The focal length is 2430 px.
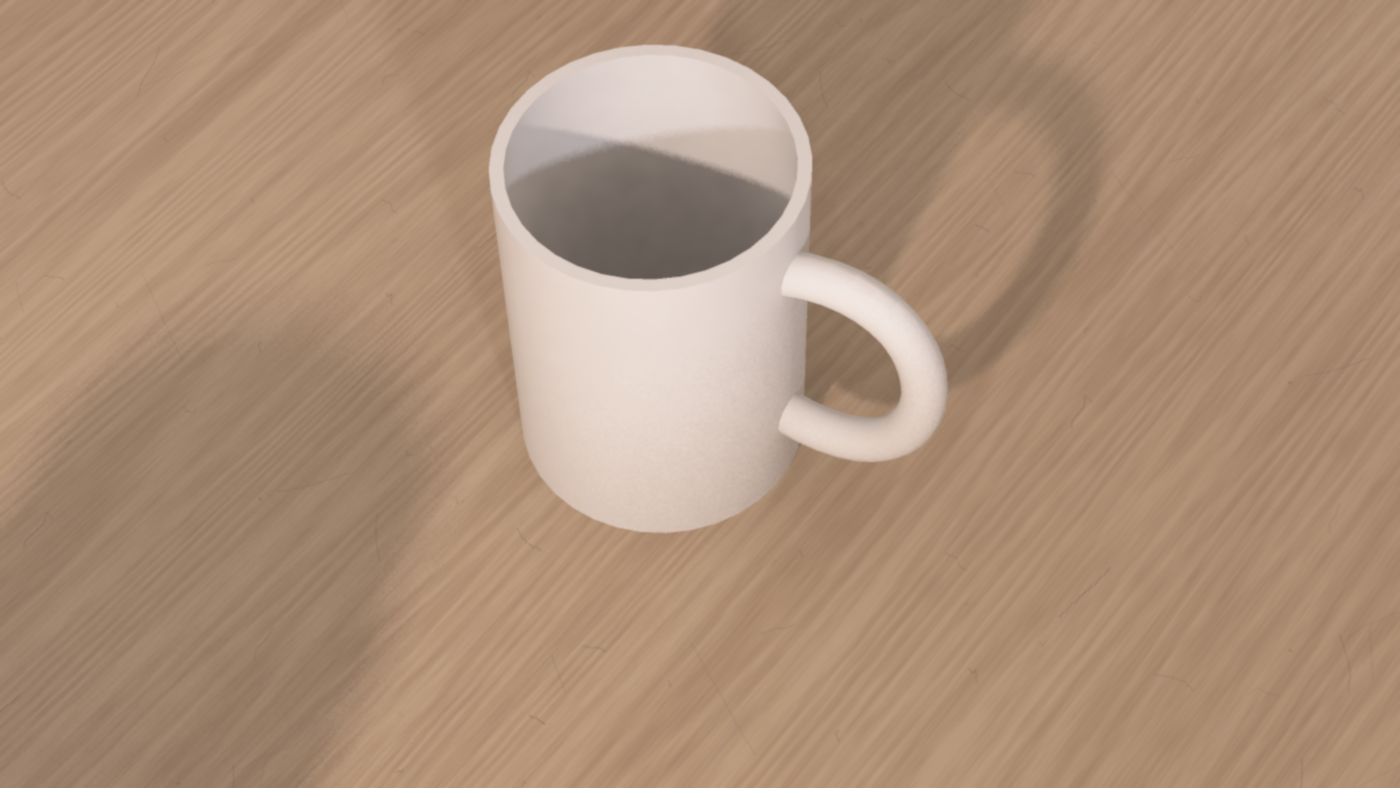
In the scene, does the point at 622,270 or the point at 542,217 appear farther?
the point at 622,270

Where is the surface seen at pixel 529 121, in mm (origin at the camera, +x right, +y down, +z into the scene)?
(-36, -58, 519)

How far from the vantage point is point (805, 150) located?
507 mm

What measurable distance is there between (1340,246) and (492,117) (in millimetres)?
219

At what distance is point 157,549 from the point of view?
22.06 inches

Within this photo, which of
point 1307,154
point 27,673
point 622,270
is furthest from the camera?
point 1307,154

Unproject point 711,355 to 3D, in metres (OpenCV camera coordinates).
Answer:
(0.002, -0.008, 0.508)

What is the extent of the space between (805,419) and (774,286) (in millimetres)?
52

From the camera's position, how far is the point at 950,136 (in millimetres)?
629

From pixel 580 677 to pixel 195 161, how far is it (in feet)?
0.603

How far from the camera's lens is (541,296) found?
0.502 metres

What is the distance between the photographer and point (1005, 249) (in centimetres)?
60.7

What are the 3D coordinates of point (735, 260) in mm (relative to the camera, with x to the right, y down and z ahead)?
(7, -27, 491)

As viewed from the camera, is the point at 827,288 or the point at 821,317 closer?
the point at 827,288

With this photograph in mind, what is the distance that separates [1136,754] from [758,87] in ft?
0.543

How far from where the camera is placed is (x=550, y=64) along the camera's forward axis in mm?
646

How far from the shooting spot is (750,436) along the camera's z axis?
541 millimetres

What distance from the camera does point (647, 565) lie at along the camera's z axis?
0.556 m

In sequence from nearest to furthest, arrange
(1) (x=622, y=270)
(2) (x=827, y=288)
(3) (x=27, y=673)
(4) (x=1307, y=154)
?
1. (2) (x=827, y=288)
2. (3) (x=27, y=673)
3. (1) (x=622, y=270)
4. (4) (x=1307, y=154)

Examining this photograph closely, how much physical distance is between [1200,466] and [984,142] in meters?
0.110

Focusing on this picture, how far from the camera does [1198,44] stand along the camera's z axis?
646 mm
